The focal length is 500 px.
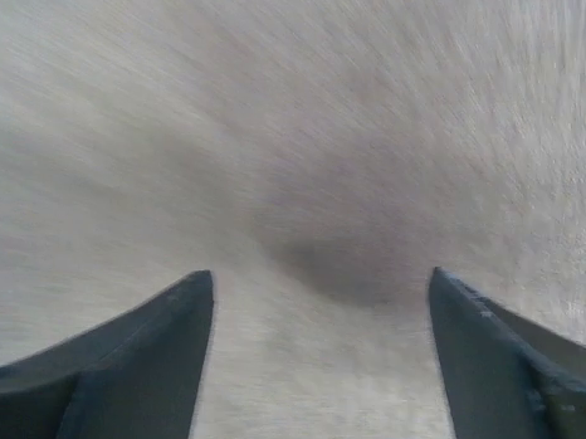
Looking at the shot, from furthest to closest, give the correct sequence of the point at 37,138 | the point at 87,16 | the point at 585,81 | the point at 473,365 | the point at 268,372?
the point at 268,372 > the point at 37,138 > the point at 87,16 > the point at 585,81 > the point at 473,365

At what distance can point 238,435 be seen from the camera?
8.90 inches

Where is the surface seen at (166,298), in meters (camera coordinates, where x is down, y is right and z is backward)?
(0.019, -0.030, -0.119)

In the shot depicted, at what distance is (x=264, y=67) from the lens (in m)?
0.162

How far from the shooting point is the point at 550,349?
8.3 centimetres

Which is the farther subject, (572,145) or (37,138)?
(37,138)

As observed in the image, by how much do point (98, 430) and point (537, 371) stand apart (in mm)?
68

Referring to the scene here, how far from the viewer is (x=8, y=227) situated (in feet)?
0.666

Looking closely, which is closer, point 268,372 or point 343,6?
point 343,6

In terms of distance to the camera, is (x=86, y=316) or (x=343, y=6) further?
(x=86, y=316)

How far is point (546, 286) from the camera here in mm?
173

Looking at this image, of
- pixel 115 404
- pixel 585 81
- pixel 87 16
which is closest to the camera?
pixel 115 404

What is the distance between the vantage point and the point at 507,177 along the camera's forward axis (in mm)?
161

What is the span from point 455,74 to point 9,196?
17.1 cm

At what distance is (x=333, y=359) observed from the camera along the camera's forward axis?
20.1cm

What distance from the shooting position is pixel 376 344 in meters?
0.195

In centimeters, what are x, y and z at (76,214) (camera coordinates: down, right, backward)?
(-0.2, -8.3, -19.5)

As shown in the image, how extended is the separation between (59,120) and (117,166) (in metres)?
0.026

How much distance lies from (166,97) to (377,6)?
0.076 m

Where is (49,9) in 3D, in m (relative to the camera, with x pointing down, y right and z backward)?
(-0.069, -0.080, -0.167)

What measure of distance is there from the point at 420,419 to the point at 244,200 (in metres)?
0.119

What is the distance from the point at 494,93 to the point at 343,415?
14.4cm

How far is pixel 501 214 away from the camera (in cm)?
16.6
